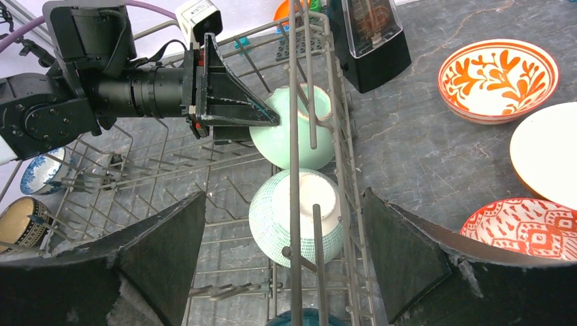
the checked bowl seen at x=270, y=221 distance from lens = 289 millimetres
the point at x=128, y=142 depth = 634 millimetres
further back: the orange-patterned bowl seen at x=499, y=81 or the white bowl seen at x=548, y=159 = the orange-patterned bowl
